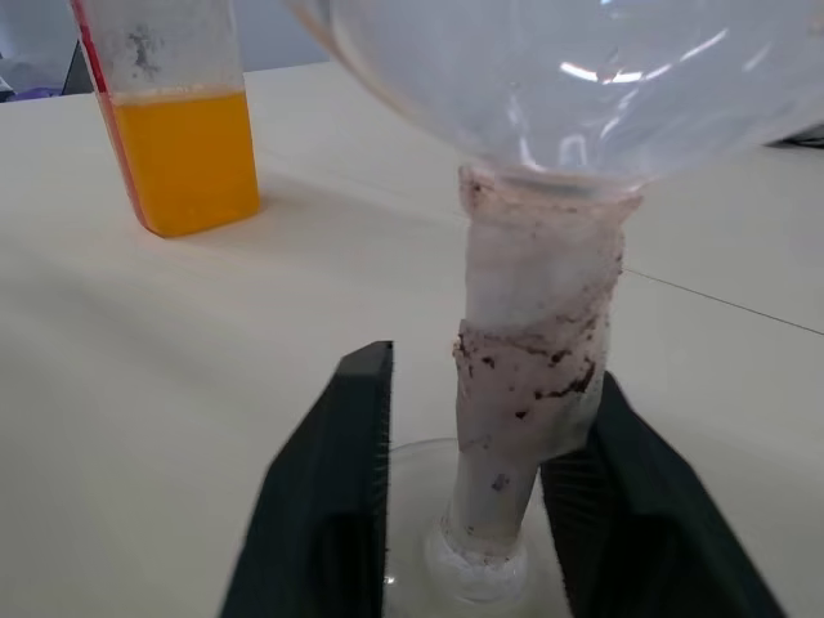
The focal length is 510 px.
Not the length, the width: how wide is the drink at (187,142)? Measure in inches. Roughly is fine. 2 in
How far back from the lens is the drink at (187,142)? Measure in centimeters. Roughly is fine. 23 cm
